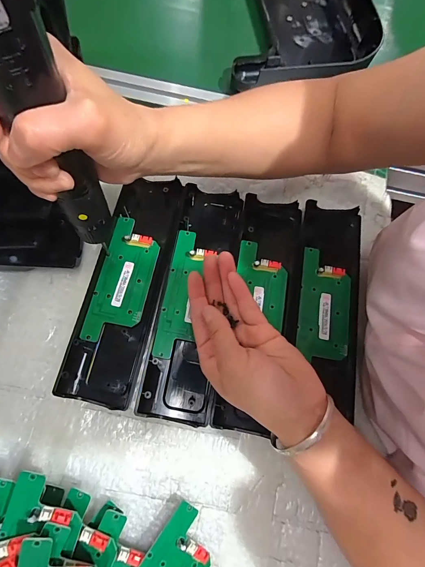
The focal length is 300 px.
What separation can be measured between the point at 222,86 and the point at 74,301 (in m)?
0.352

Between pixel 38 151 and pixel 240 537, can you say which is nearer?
pixel 38 151

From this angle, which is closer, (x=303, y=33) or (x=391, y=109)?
(x=391, y=109)

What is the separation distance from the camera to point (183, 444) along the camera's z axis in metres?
0.271

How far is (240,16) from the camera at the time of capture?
503 mm

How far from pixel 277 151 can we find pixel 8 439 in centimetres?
35.4

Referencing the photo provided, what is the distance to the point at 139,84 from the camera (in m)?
0.414

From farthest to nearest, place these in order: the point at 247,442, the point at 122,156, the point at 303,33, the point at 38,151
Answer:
the point at 303,33 > the point at 247,442 > the point at 122,156 > the point at 38,151

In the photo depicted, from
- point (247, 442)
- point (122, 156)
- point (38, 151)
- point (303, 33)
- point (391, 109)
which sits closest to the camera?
point (38, 151)

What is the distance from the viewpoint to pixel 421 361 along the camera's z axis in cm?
20.8

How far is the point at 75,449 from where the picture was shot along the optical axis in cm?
25.9

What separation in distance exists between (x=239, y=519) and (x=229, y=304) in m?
0.194

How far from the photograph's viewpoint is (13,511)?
0.196 metres

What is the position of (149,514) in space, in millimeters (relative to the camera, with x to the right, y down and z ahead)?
(-56, 205, 249)

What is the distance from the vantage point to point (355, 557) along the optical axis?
0.754ft

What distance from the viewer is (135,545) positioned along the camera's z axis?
0.781 ft

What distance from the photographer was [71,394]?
0.865 feet

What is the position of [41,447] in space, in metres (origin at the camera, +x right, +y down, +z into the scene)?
(-0.158, 0.152, 0.257)

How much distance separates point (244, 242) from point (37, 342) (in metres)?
0.241

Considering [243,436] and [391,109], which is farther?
[243,436]

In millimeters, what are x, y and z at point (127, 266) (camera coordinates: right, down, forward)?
(-91, -17, 311)

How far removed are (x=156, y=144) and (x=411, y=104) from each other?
0.620 ft

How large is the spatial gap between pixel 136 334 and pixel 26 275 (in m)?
0.135
